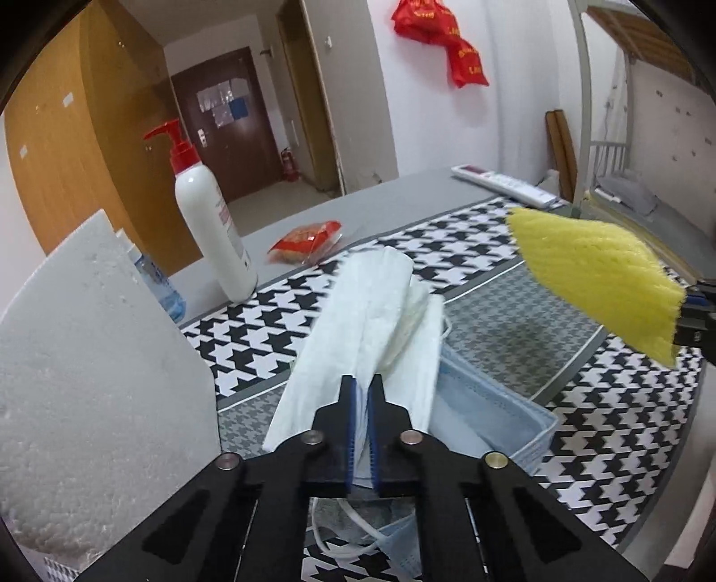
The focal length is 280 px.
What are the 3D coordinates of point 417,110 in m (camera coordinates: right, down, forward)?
(0.273, -0.952, 1.035)

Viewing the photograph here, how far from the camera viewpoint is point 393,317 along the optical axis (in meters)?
0.129

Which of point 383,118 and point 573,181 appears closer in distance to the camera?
point 383,118

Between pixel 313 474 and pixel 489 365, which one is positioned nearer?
pixel 313 474

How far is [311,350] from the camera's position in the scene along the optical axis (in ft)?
0.423

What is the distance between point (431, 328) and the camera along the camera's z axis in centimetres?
13.8

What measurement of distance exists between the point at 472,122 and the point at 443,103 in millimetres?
236

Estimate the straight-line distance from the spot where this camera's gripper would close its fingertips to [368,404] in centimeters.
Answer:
2.8

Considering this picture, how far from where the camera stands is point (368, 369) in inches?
4.61

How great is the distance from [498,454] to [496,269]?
0.698 feet

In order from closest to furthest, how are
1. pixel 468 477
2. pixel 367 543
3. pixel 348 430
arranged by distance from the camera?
pixel 468 477
pixel 348 430
pixel 367 543

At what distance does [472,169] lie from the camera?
0.402 m

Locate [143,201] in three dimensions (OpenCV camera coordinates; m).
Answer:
(-1.162, -0.590, 1.047)

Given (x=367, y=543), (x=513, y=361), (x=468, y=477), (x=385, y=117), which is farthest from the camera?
(x=385, y=117)

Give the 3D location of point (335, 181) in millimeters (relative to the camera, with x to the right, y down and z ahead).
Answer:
(-246, -1304, 2558)

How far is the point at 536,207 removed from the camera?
311 millimetres

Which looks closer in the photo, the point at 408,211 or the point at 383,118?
the point at 408,211

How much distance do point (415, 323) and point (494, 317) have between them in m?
0.099

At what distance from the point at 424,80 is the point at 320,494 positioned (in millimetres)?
1474

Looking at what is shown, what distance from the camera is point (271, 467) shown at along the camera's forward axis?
64 millimetres

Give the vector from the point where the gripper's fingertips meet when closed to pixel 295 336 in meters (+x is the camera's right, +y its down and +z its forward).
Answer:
(-0.054, -0.014, 0.094)

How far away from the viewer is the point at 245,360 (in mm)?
215

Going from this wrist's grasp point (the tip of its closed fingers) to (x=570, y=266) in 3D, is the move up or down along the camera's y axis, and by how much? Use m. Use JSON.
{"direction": "up", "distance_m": 0.055}

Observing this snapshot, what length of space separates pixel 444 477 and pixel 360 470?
51 mm

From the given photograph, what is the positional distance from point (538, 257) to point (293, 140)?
3.437 metres

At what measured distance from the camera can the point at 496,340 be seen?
7.30 inches

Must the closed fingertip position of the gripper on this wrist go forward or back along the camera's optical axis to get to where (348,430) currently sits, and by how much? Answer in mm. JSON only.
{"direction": "back", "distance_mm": 46}
